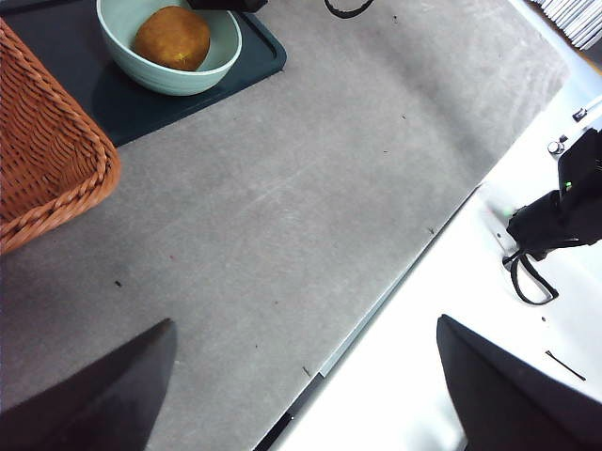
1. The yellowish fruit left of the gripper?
yes
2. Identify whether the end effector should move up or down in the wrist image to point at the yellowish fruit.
The answer is up.
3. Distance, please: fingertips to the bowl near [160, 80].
Estimated at 31.4 centimetres.
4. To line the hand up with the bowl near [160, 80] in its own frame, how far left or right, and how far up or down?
You'd move 12.7 centimetres left and 6.0 centimetres up.
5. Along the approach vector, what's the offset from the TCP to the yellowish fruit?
30.0 centimetres along the approach axis.
